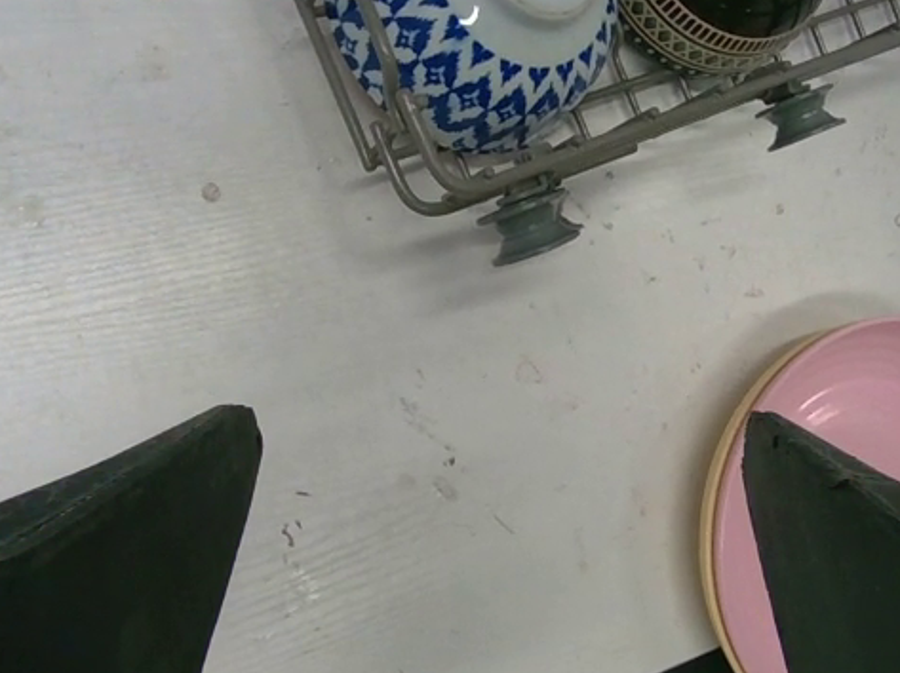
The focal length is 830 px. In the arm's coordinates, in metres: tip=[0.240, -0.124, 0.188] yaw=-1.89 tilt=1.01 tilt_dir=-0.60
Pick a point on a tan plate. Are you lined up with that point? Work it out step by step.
Tan plate: pixel (758, 388)
Going straight down, the gripper lands at: (325, 403)
Error right in the image ~ 0.186 m
Error up in the image ~ 0.007 m
Image right, in the arm's axes = (cos(yaw), sin(yaw)) = (cos(-1.89), sin(-1.89)) = (-0.314, -0.949)
Image up, in the arm's axes = (-sin(yaw), cos(yaw)) = (0.949, -0.314)
Move = error right * image right + error up * image up = 0.186 * (-0.314, -0.949) + 0.007 * (0.949, -0.314) = (-0.052, -0.179) m
Goal = tip + move = (0.240, -0.124) + (-0.052, -0.179) = (0.188, -0.303) m
Distance to move = sqrt((-0.052)**2 + (-0.179)**2) = 0.186 m
Lined up (within 0.02 m)? 0.186 >= 0.02, so no
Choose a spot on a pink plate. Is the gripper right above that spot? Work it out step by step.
Pink plate: pixel (897, 386)
Going straight down, the gripper lands at: (325, 403)
Error right in the image ~ 0.275 m
Error up in the image ~ 0.008 m
Image right, in the arm's axes = (cos(yaw), sin(yaw)) = (cos(-1.89), sin(-1.89)) = (-0.314, -0.949)
Image up, in the arm's axes = (-sin(yaw), cos(yaw)) = (0.949, -0.314)
Move = error right * image right + error up * image up = 0.275 * (-0.314, -0.949) + 0.008 * (0.949, -0.314) = (-0.079, -0.263) m
Goal = tip + move = (0.240, -0.124) + (-0.079, -0.263) = (0.161, -0.387) m
Distance to move = sqrt((-0.079)**2 + (-0.263)**2) = 0.275 m
Lined up (within 0.02 m)? 0.275 >= 0.02, so no
